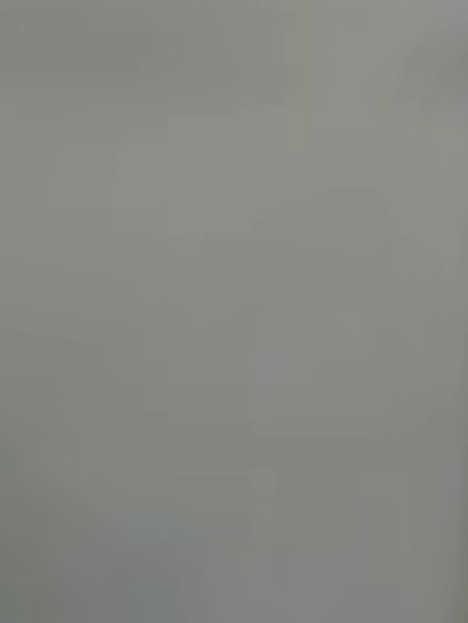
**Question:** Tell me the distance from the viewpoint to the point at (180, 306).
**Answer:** Looks like 0.274m.

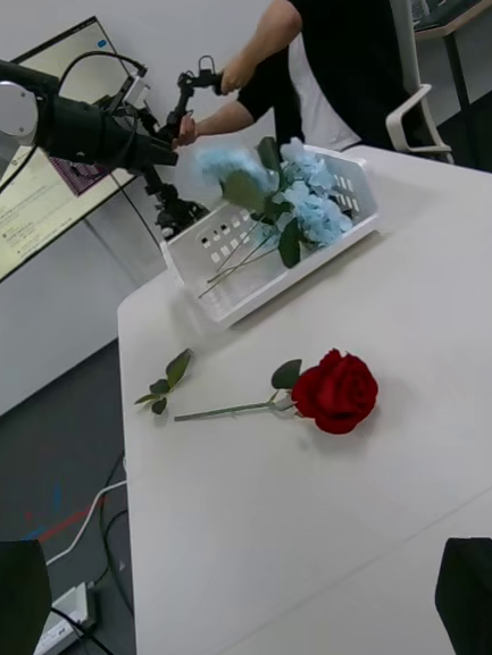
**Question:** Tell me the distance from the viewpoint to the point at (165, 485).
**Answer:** Looks like 0.581m.

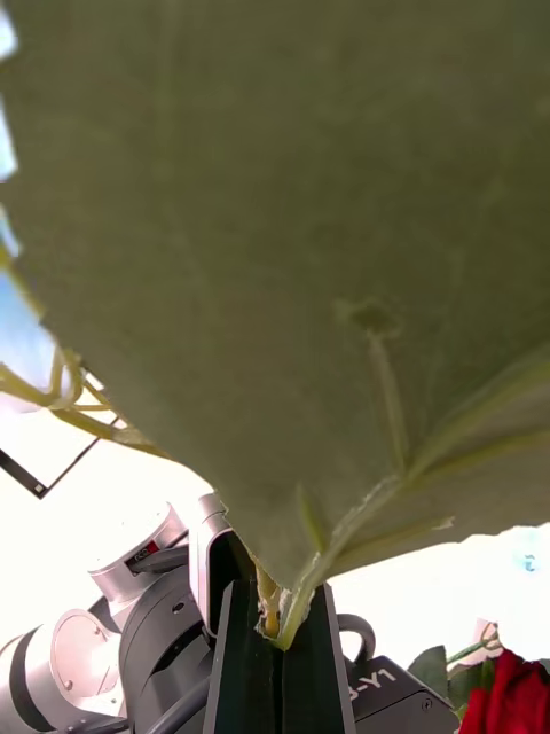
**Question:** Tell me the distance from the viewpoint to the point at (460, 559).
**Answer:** Looks like 0.448m.

